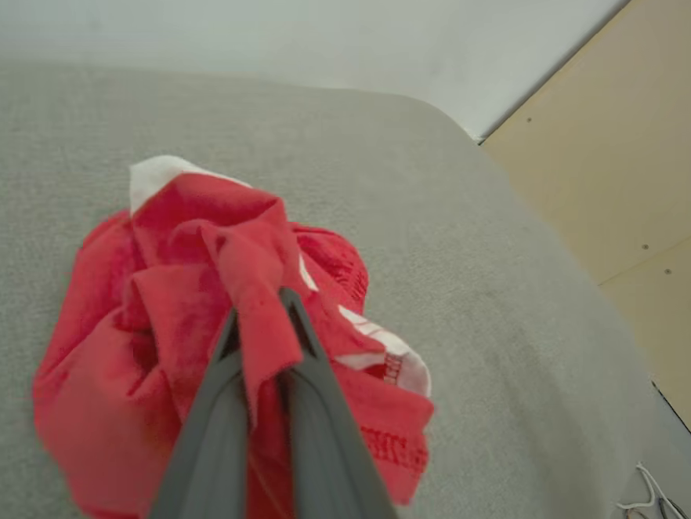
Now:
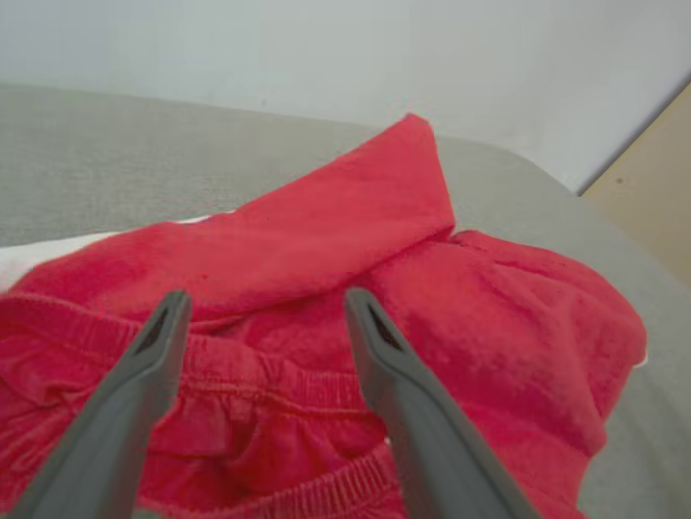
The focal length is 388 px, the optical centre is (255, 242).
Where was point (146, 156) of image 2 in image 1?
[7, 222]
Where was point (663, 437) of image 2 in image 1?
[547, 477]
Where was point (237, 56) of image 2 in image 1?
[142, 2]
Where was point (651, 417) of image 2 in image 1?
[539, 458]
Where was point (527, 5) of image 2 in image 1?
out of view
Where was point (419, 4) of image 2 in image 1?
out of view
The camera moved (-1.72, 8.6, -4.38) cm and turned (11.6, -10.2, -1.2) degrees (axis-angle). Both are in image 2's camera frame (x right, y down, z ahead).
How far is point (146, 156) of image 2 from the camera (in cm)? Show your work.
Same point in image 1: (7, 222)
Lens distortion: small
Corrected for the turn = (7, 222) rotated by (-11.6, 10.2, 1.2) degrees = (93, 295)
Parallax in y = 295 - 156 = 139 px
Pixels from centre = 295 - 242 = 53 px
Depth = (focal length * move down - pixels from centre * move ahead) / parallax = (388 * 8.6 - 53 * (-4.38)) / 139 = (3336.8 - (-232.14)) / 139 = 3568.94 / 139 = 25.7 cm
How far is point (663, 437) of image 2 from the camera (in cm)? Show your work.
Same point in image 1: (547, 477)
Lens distortion: too large to triangulate
Depth by eye: about 21.5 cm
